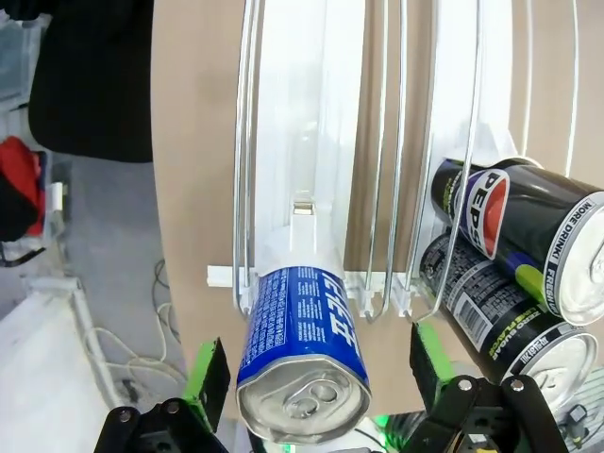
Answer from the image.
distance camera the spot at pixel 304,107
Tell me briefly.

The spot at pixel 304,107 sits about 210 mm away.

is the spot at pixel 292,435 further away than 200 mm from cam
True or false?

false

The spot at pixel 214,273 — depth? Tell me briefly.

Depth: 251 mm.

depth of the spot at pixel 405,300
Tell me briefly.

About 244 mm.

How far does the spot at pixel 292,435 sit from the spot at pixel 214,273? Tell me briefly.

Around 153 mm, point to point.

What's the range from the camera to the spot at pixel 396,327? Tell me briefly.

About 277 mm.

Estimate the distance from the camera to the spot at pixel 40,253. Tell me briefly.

That's 1147 mm.

